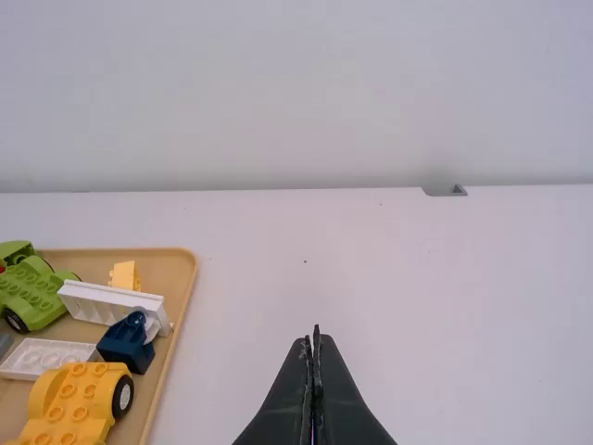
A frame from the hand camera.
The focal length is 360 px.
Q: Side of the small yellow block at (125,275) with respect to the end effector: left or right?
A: left
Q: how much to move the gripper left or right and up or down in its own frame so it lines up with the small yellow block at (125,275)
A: left: 17.5 cm, down: 12.5 cm
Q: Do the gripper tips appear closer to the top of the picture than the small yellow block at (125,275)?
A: no
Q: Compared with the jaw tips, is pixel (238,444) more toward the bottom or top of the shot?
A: bottom
